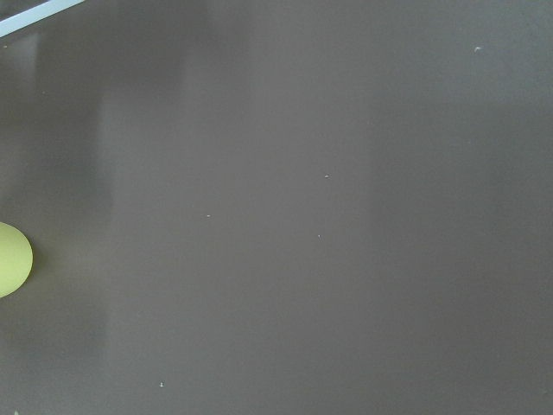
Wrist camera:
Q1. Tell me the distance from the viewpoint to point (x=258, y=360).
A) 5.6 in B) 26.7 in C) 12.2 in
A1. C) 12.2 in

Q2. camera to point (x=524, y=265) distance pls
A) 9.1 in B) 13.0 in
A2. B) 13.0 in

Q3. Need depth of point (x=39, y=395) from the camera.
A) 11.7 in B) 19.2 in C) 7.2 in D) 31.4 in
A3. A) 11.7 in

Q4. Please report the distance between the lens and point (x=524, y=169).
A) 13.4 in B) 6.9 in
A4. A) 13.4 in

